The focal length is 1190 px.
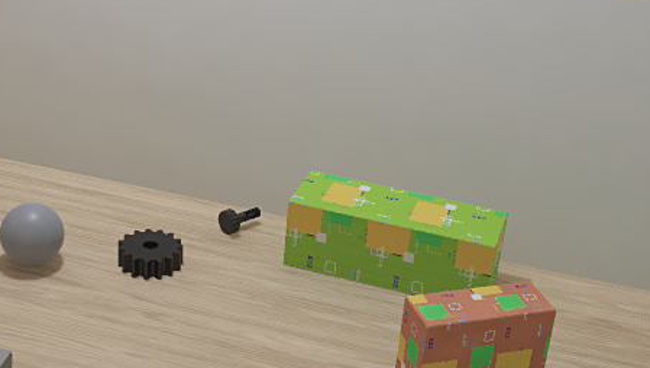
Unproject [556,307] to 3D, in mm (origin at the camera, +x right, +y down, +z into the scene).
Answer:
(210, 112, 1080)

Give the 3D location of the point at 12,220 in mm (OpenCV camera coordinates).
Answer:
(-273, 32, 1039)

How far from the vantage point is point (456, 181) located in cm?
134.0

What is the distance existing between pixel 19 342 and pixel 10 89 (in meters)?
0.55

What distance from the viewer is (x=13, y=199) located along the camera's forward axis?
117.1 cm

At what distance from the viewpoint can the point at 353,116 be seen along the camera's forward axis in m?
1.34

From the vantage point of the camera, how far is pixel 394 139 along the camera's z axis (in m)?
1.34

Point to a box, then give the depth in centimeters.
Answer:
(391, 236), 105.9 centimeters

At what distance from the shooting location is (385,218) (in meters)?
1.06

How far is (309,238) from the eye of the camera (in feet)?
3.56

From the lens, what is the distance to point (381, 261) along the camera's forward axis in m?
1.07

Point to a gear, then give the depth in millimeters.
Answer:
(149, 254), 1066 millimeters

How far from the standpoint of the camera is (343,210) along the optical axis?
3.501 feet
